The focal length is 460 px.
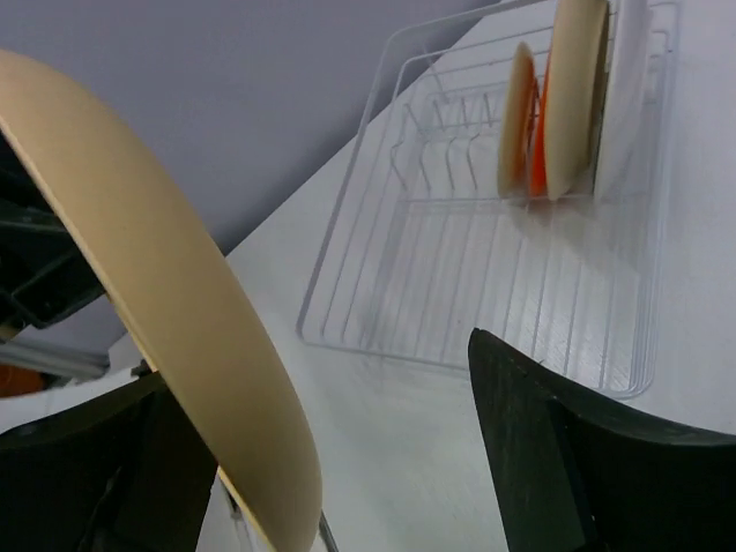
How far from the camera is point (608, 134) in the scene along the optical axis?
12.66 inches

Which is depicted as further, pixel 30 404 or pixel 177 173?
pixel 177 173

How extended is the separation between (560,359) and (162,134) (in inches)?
21.65

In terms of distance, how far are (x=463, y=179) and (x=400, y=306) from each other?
0.175m

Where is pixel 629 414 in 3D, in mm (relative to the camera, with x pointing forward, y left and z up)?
(80, -46, -25)

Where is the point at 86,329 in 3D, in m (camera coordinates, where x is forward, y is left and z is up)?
(0.758, 0.471, -0.090)

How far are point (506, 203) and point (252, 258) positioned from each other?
15.47 inches

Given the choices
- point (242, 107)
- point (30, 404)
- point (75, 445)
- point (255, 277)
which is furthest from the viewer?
point (255, 277)

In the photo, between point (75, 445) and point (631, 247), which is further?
point (631, 247)

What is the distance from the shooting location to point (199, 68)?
563 millimetres

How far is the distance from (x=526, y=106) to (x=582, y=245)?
0.149 meters

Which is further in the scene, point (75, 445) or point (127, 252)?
point (127, 252)

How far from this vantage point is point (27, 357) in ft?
2.304

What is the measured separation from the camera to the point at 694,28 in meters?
0.483

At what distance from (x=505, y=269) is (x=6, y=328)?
16.49 inches

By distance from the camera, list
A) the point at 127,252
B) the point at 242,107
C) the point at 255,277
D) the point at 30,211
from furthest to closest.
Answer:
the point at 255,277 → the point at 242,107 → the point at 30,211 → the point at 127,252

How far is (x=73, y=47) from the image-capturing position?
19.47 inches

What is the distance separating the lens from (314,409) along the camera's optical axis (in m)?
0.543

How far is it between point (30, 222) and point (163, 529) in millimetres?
199

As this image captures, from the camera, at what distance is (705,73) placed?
0.458 m

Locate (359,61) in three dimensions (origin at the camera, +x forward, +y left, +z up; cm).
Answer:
(64.7, 1.2, 30.4)

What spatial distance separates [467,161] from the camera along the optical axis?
0.562 m

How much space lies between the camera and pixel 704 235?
0.400 metres
